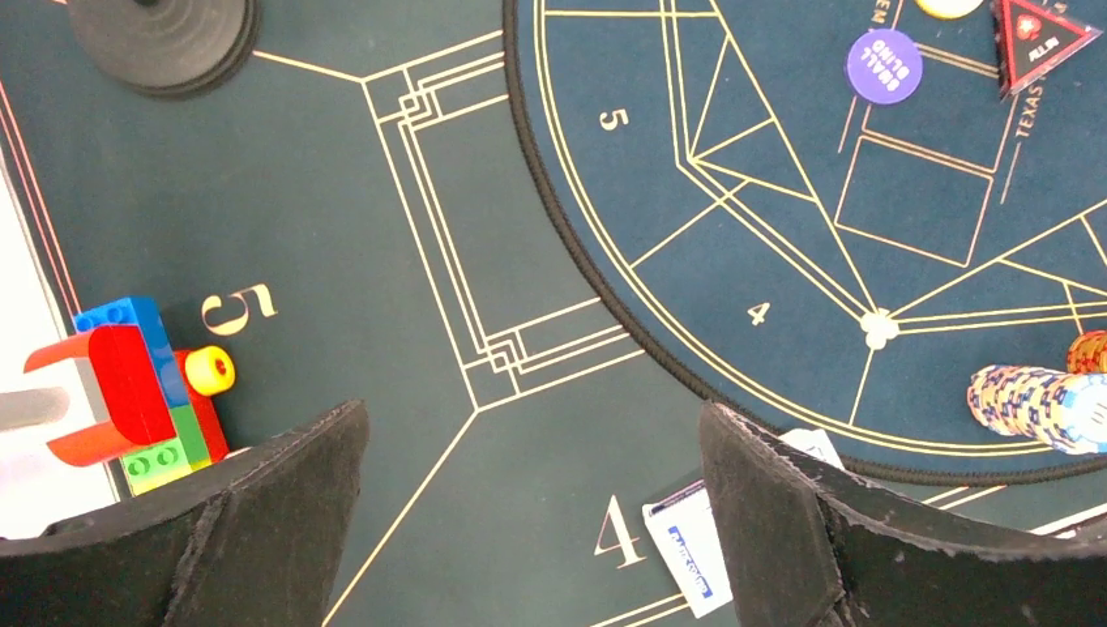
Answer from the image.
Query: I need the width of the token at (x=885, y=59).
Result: About 5 centimetres.
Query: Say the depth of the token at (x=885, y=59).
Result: Approximately 35 centimetres.
